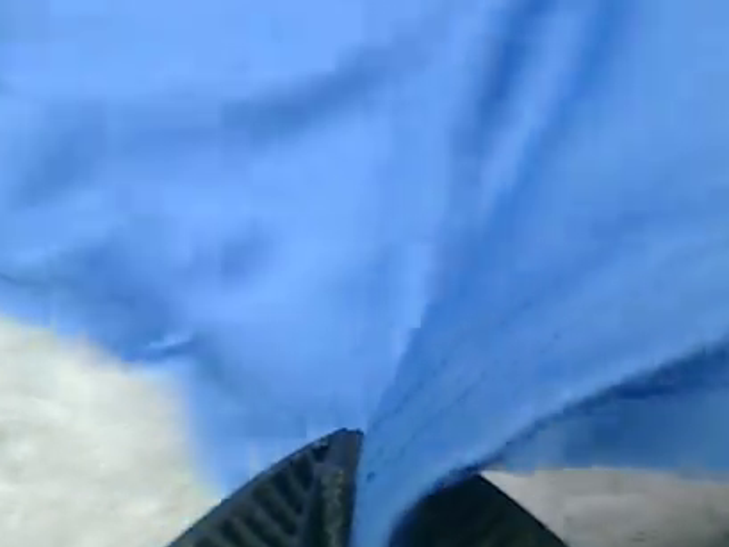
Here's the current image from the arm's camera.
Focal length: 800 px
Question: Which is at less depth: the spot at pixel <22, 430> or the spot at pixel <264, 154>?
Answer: I'd say the spot at pixel <264, 154>.

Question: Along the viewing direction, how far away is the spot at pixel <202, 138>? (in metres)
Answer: It's about 0.185 m away.

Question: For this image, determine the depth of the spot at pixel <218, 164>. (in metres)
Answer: Looks like 0.187 m.

